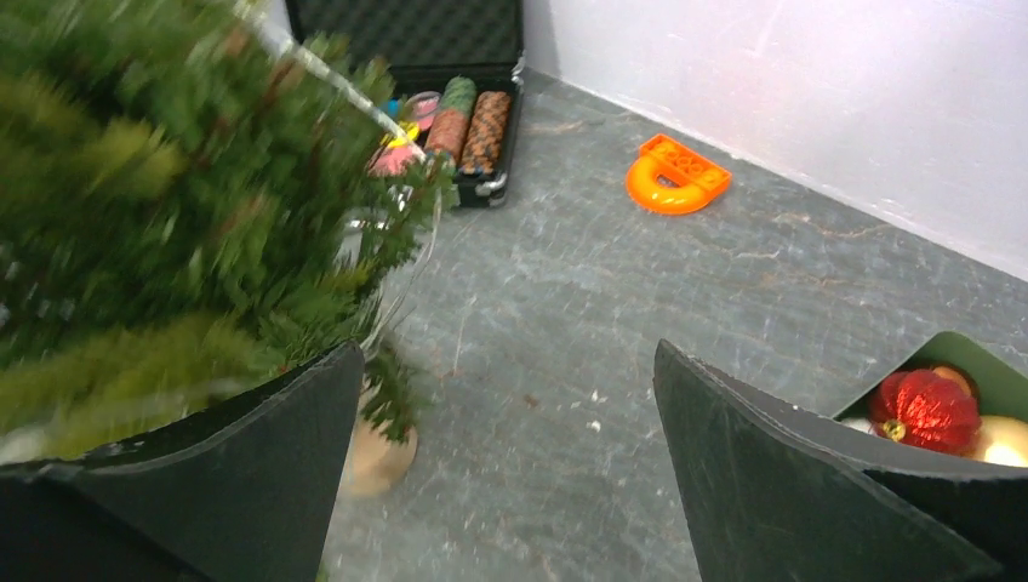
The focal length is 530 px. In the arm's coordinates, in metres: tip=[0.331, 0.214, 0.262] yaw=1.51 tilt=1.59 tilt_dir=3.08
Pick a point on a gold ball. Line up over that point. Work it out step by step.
Gold ball: pixel (1000, 448)
Where the gripper would land: (536, 567)
Error right in the image ≈ 0.285 m
Error up in the image ≈ 0.047 m
Image right, in the arm's axes = (cos(yaw), sin(yaw)) = (cos(1.51), sin(1.51)) = (0.061, 0.998)
Image up, in the arm's axes = (-sin(yaw), cos(yaw)) = (-0.998, 0.061)
Move = error right · image right + error up · image up = 0.285 · (0.061, 0.998) + 0.047 · (-0.998, 0.061) = (-0.030, 0.287) m
Goal = tip + move = (0.331, 0.214) + (-0.030, 0.287) = (0.301, 0.501) m
Distance to move = √((-0.030)² + 0.287²) = 0.289 m
Already lined up (within 0.02 m)? 0.289 ≥ 0.02, so no
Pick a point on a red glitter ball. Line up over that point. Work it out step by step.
Red glitter ball: pixel (926, 417)
Where the gripper would land: (536, 567)
Error right in the image ≈ 0.239 m
Error up in the image ≈ 0.061 m
Image right, in the arm's axes = (cos(yaw), sin(yaw)) = (cos(1.51), sin(1.51)) = (0.061, 0.998)
Image up, in the arm's axes = (-sin(yaw), cos(yaw)) = (-0.998, 0.061)
Move = error right · image right + error up · image up = 0.239 · (0.061, 0.998) + 0.061 · (-0.998, 0.061) = (-0.046, 0.242) m
Goal = tip + move = (0.331, 0.214) + (-0.046, 0.242) = (0.285, 0.456) m
Distance to move = √((-0.046)² + 0.242²) = 0.246 m
Already lined up (within 0.02 m)? 0.246 ≥ 0.02, so no
